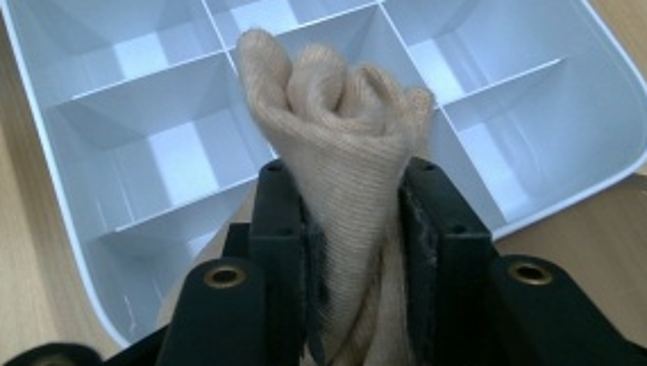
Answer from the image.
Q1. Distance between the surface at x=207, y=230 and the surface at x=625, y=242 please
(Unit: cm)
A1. About 22.3 centimetres.

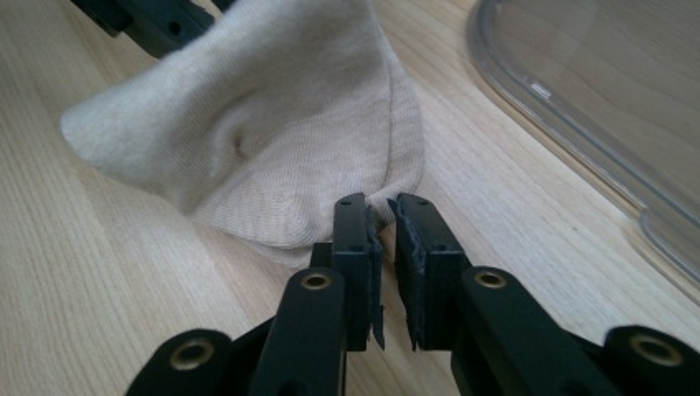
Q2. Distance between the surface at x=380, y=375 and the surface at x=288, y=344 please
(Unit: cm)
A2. About 6.6 centimetres.

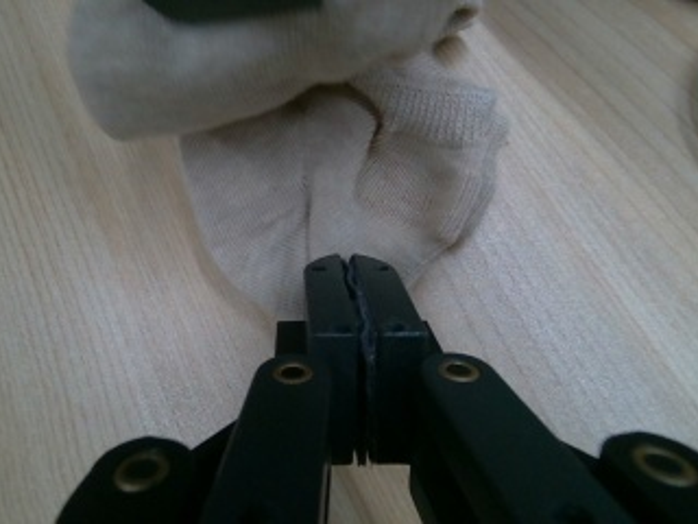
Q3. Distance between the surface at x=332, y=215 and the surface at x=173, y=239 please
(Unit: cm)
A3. About 4.4 centimetres.

